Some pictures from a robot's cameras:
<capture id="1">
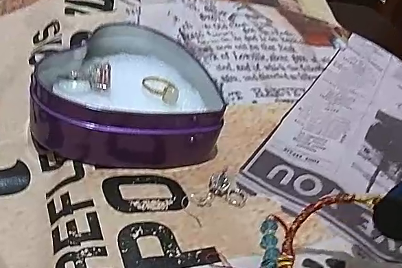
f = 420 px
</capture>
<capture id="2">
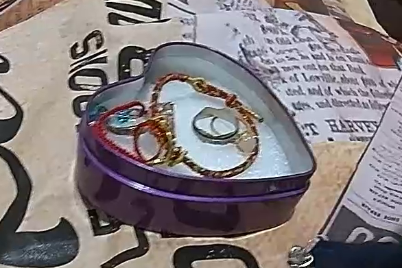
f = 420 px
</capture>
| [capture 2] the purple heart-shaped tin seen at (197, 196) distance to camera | 16 cm |
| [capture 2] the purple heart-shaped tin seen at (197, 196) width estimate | 10 cm |
